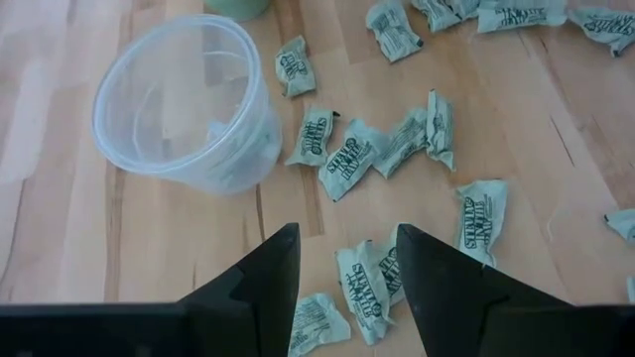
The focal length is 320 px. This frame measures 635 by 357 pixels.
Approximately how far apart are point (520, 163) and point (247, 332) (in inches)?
8.48

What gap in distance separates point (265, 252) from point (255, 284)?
0.057 feet

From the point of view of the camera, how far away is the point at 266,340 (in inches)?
2.56

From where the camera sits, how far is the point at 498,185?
0.661 ft

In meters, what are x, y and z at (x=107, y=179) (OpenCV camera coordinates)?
(-0.185, -0.003, 0.277)

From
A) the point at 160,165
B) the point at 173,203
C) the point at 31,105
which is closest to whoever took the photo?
the point at 160,165

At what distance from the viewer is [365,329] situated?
190 mm

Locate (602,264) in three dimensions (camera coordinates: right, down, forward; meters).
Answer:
(0.160, 0.046, 0.181)

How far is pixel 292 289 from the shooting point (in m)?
0.09

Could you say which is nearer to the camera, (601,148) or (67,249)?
(601,148)

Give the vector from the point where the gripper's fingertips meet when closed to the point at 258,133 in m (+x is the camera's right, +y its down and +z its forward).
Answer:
(-0.047, -0.049, 0.084)

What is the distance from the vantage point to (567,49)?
0.23 m

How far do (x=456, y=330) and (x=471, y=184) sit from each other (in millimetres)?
157

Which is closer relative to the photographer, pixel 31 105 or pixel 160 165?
pixel 160 165

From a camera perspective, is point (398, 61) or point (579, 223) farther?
point (398, 61)

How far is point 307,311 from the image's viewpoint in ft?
0.67

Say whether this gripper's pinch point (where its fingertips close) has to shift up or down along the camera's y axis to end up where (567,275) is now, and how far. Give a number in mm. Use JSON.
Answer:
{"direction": "down", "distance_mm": 33}

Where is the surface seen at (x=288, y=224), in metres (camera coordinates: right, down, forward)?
(-0.010, 0.013, 0.105)

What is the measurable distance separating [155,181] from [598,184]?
31.6 cm

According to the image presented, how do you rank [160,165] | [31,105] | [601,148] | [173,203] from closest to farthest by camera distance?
[160,165], [601,148], [173,203], [31,105]

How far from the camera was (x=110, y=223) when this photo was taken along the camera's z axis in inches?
10.28

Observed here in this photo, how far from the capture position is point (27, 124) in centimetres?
32.3

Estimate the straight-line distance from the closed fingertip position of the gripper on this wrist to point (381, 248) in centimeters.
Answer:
10.3

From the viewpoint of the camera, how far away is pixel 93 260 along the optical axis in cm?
25.2

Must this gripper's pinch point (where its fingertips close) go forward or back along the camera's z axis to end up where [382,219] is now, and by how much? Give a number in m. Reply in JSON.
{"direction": "forward", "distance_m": 0.106}

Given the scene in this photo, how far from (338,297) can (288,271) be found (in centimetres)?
13.5

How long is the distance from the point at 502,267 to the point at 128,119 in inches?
9.69
